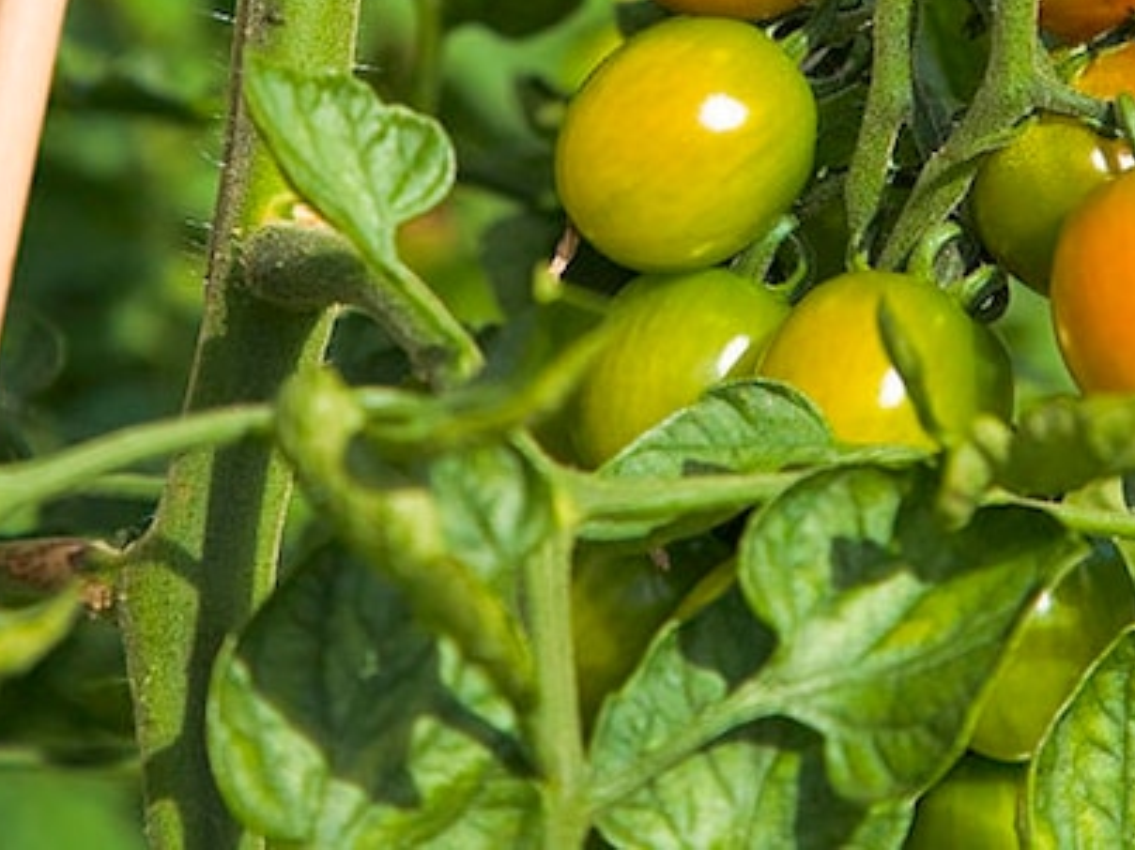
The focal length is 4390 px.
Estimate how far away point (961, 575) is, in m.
0.396
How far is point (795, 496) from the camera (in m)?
0.394
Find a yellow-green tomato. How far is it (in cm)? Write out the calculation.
Location: (685, 144)
Edge pixels: (581, 235), (787, 54)
Span in pixels = sqrt((787 - 581)^2 + (235 - 54)^2) = 274 px
True span ≈ 2.7 cm
Depth = focal length * true span / span in pixels = 4390 * 2.7 / 274 = 43.3 cm
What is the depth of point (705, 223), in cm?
43.6
